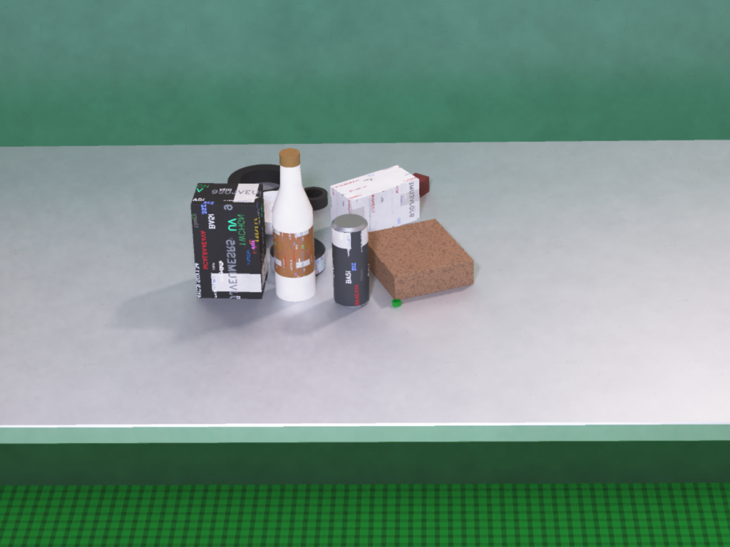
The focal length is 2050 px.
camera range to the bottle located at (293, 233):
3.0 meters.
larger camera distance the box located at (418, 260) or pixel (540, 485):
Pixel (540, 485).
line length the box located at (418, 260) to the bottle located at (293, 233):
0.2 meters.
